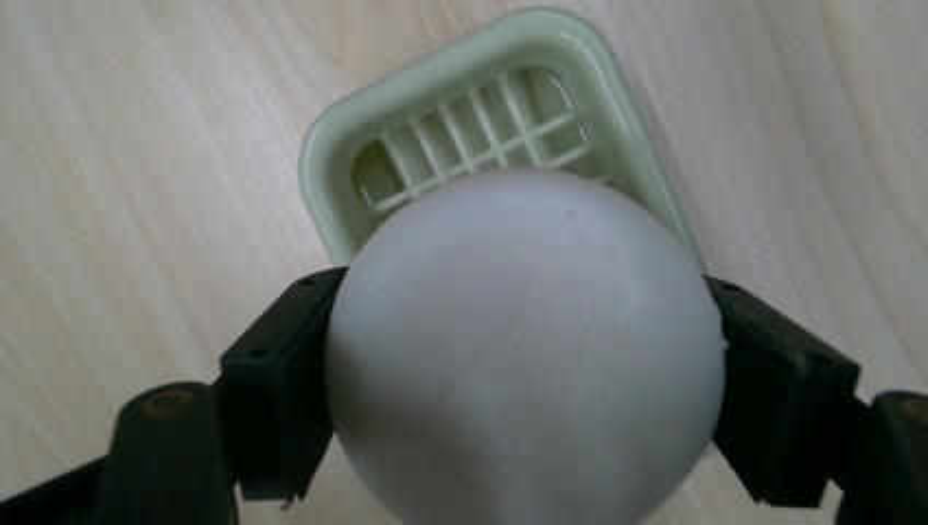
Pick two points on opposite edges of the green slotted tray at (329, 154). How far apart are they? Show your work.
True size ≈ 8.1 cm
Edge pixels: (310, 133), (651, 141)
Size in the image = √((651 - 310)² + (141 - 133)²) = 341 px
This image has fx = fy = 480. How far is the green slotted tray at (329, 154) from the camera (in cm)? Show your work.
Depth = focal length · true size / size in the image = 480 · 8.1 / 341 = 11.4 cm
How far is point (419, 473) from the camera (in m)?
0.07
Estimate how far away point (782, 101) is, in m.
0.14
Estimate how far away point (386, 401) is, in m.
0.07
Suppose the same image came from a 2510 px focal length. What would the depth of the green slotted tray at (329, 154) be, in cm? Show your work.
Depth = focal length · true size / size in the image = 2510 · 8.1 / 341 = 59.6 cm
